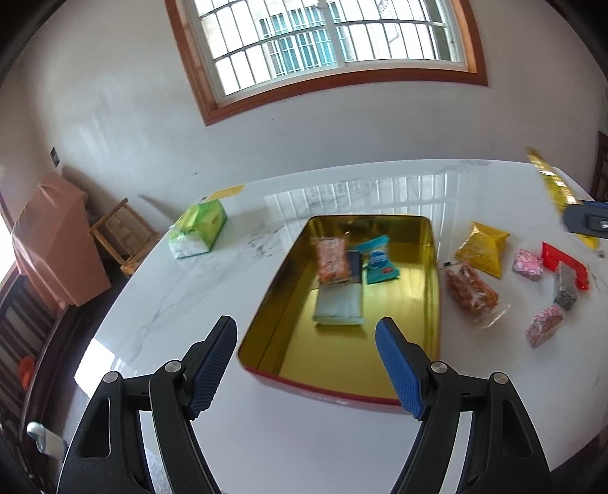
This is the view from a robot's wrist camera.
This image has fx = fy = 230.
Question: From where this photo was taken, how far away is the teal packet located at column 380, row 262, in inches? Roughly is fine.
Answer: About 11 inches from the camera.

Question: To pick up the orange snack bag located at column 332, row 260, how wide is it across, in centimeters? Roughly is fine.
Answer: I'd estimate 4 centimeters.

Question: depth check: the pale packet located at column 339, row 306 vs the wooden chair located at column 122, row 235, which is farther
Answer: The wooden chair is farther.

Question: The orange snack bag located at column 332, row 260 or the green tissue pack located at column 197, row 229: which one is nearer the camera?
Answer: It looks like the orange snack bag is nearer.

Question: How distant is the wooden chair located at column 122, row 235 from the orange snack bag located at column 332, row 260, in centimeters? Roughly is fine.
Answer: About 167 centimeters.

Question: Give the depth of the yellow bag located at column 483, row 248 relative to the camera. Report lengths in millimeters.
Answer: The camera is 255 millimeters from the yellow bag located at column 483, row 248.

